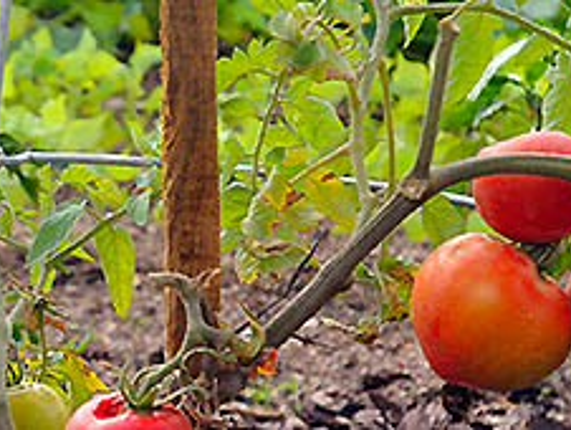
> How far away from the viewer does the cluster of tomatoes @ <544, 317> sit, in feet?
~4.4 feet
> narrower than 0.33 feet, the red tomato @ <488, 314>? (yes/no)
Yes
